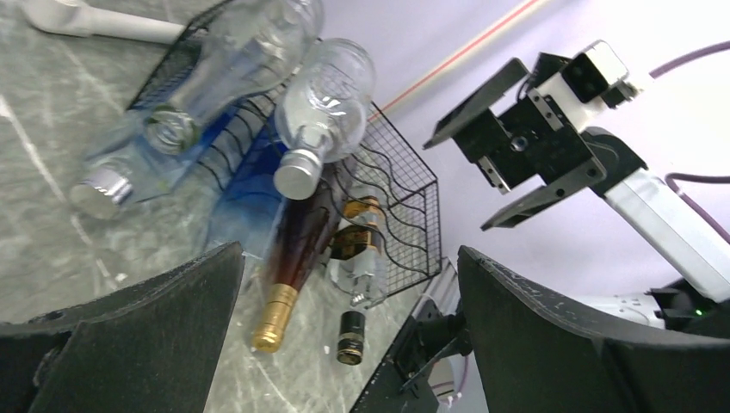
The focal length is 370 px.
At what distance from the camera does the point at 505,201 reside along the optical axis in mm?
788

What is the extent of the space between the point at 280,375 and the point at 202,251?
15.2 cm

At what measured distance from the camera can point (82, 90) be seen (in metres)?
0.356

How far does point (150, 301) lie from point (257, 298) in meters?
0.337

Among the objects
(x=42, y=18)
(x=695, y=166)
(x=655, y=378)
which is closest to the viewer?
(x=655, y=378)

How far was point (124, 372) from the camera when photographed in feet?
0.252

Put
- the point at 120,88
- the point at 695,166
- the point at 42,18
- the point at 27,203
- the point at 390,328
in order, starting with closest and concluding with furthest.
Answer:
1. the point at 27,203
2. the point at 42,18
3. the point at 120,88
4. the point at 390,328
5. the point at 695,166

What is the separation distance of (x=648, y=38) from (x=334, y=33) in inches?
23.82

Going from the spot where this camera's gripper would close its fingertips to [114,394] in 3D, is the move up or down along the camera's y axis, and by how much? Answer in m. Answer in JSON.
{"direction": "down", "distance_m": 0.020}

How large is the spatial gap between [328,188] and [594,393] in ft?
1.424

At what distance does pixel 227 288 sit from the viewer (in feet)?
0.437

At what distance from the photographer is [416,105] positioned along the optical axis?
2.670 feet

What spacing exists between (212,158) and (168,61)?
13.8cm

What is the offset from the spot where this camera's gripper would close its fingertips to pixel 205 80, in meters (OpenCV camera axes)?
(-0.110, -0.112, 0.122)

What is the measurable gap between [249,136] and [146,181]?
21.5cm

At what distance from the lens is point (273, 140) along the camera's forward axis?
0.442 meters

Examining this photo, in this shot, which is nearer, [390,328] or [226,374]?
[226,374]

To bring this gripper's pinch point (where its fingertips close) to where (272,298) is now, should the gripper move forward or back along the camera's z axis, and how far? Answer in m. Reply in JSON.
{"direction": "forward", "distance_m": 0.222}

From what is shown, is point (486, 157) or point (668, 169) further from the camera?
point (668, 169)

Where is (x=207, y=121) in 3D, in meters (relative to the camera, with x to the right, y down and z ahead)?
(-0.110, -0.062, 0.262)

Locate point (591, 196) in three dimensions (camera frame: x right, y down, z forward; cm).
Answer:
(44.4, -2.4, 72.0)

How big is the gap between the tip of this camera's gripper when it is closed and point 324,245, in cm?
30.9

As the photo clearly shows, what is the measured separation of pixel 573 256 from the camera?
762mm

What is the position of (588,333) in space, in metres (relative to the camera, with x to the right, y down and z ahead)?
(0.039, 0.022, 0.064)

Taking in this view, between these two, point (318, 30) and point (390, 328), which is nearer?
point (318, 30)

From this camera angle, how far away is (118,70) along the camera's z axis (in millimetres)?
397

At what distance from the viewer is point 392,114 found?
2.758 feet
